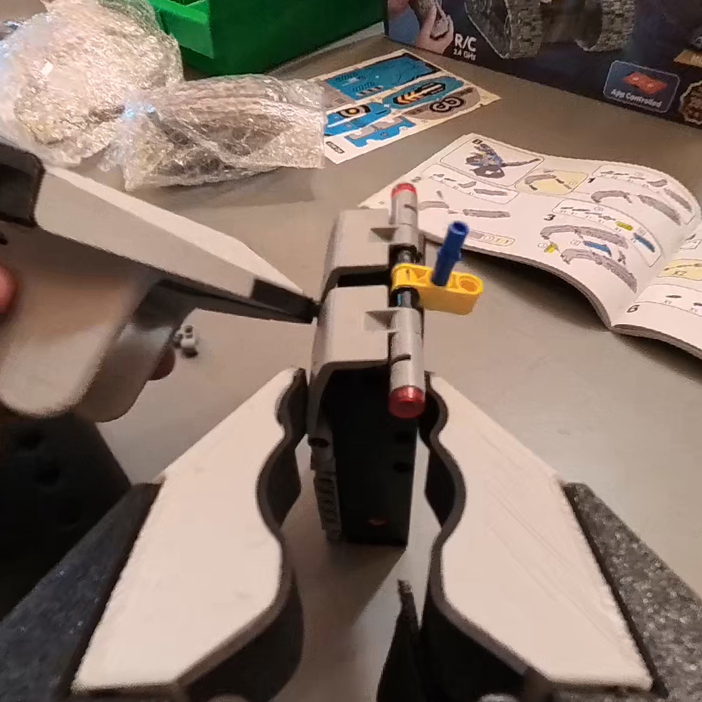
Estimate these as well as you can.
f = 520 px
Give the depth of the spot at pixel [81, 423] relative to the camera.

23.1 cm.

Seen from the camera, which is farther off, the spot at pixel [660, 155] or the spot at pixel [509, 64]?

The spot at pixel [509, 64].

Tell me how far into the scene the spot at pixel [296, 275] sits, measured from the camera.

32.1 cm.

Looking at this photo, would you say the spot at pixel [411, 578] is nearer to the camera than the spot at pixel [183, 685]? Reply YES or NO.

NO.

